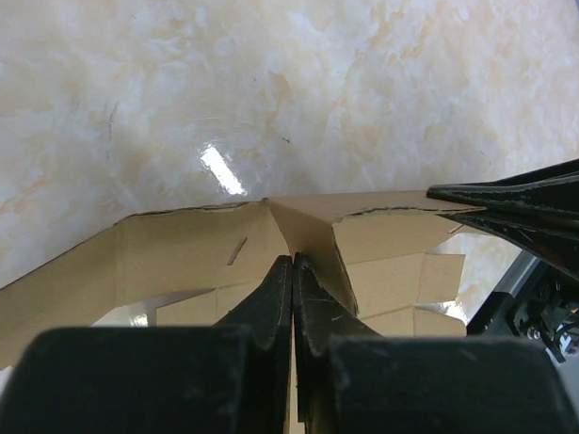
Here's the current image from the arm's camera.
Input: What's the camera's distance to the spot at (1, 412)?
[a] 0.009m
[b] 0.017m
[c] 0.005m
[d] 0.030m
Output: [d]
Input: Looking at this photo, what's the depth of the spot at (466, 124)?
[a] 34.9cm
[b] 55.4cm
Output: [a]
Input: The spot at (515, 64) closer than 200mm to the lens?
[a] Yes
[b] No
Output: [b]
